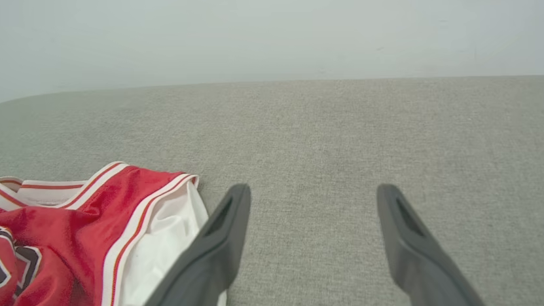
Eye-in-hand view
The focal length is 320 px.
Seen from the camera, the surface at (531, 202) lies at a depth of 22.2 cm.
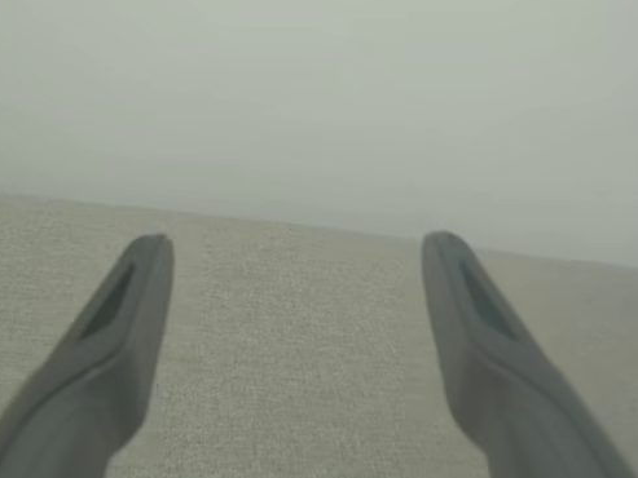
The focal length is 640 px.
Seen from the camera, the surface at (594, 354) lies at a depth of 40.8 cm.
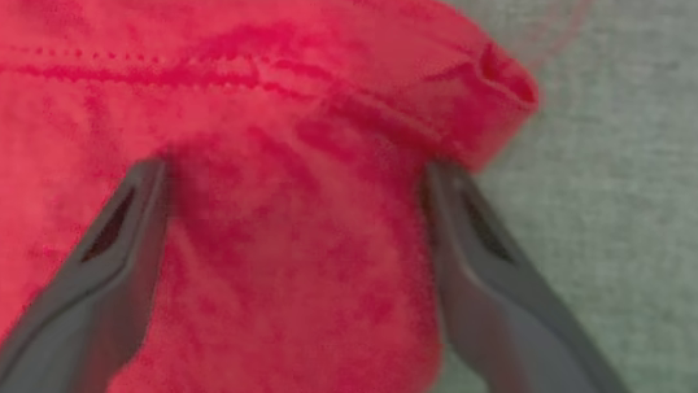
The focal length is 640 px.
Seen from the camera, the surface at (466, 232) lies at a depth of 8.7 cm.
